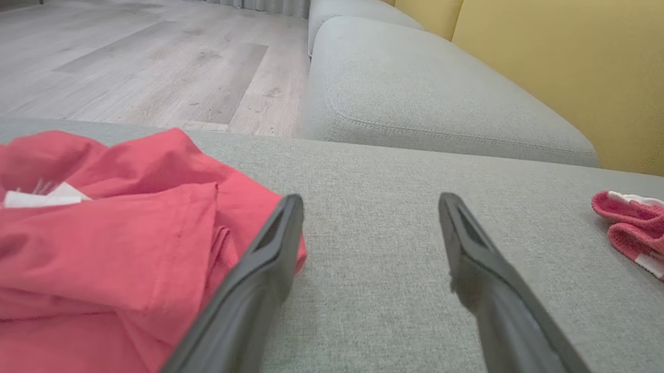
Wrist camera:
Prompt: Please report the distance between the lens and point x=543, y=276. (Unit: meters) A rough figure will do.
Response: approx. 0.22 m

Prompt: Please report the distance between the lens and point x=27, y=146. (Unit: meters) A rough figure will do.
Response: approx. 0.19 m

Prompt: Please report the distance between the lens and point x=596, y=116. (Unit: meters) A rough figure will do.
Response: approx. 0.68 m

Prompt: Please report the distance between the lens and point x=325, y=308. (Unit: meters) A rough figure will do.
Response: approx. 0.18 m

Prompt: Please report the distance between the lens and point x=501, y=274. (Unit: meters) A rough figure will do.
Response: approx. 0.07 m

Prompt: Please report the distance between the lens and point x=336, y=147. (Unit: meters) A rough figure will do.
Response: approx. 0.36 m

